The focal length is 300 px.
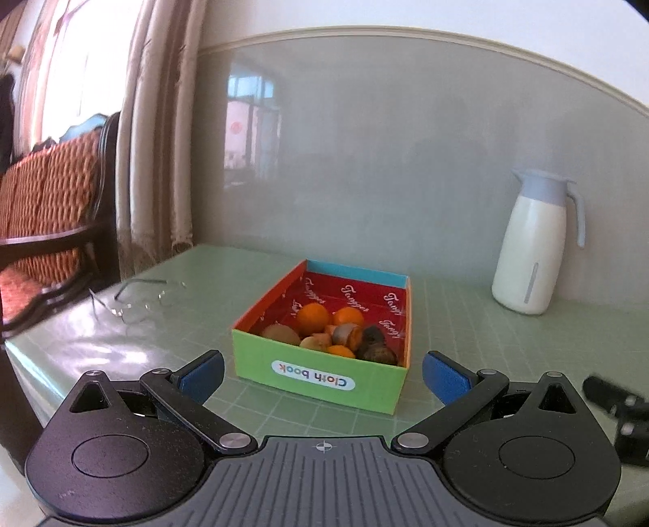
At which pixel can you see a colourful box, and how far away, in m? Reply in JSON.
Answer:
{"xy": [321, 377], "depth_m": 0.266}

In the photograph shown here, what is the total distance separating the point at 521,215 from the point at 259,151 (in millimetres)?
580

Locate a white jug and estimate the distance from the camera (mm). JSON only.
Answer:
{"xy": [531, 247], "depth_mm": 451}

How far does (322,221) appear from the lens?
676 millimetres

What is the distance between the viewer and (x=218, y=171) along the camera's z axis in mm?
706

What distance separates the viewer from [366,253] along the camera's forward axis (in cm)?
67.0

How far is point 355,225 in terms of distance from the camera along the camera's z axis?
0.66 m

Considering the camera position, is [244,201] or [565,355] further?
[244,201]

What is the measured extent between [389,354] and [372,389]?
2.18 inches

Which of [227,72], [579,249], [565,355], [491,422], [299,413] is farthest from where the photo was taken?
[227,72]

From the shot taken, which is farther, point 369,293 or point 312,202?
point 312,202

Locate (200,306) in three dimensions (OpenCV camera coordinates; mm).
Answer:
(-187, 39, 430)

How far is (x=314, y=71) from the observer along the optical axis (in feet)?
1.86

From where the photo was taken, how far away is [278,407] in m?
0.27

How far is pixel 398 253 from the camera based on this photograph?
651 mm

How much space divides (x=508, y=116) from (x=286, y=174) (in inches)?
20.33

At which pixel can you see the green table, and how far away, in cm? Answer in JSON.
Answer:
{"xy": [253, 278], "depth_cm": 54.9}

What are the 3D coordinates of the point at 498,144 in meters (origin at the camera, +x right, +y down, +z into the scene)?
(0.363, -0.284, 0.515)

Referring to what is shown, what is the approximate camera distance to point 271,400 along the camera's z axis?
27.3cm

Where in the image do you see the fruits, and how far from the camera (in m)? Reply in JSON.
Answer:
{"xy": [329, 330], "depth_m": 0.345}

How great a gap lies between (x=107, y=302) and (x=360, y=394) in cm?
41.0
